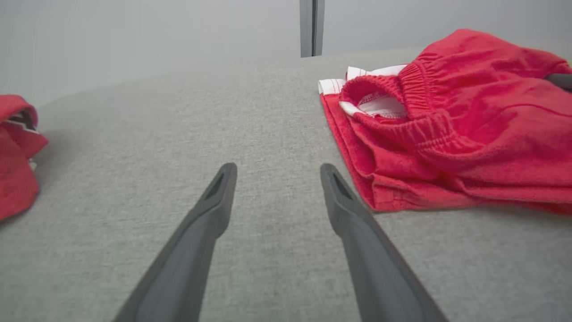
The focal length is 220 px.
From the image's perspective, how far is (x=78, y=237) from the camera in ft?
0.44

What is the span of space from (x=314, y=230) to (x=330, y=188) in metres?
0.05

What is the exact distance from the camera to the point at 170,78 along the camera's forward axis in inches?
12.37

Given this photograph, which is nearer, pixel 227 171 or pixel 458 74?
pixel 227 171

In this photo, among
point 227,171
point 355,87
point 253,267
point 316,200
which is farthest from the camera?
point 355,87

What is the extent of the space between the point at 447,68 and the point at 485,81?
26mm

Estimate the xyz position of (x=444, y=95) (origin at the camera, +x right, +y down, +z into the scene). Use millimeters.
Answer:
(111, -40, 151)

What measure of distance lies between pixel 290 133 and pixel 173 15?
54.7 cm

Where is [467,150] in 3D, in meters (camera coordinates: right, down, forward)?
(0.102, -0.001, 0.120)

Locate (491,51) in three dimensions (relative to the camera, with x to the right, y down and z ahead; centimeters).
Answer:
(15.1, -7.5, 15.3)

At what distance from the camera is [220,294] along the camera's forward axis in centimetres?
10.7

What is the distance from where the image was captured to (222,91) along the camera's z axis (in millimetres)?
259

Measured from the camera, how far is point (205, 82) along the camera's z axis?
287 mm

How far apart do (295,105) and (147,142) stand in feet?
0.47

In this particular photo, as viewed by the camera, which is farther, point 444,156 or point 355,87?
point 355,87

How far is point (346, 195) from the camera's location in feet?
0.28

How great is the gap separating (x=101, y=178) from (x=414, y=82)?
254mm

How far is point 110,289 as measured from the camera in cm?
11.1

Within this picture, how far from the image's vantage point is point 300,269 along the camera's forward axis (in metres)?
0.11

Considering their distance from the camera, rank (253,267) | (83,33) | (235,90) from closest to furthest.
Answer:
1. (253,267)
2. (235,90)
3. (83,33)

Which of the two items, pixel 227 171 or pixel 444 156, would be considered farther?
pixel 444 156

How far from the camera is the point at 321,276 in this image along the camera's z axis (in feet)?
0.35

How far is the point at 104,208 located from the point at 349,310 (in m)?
0.17
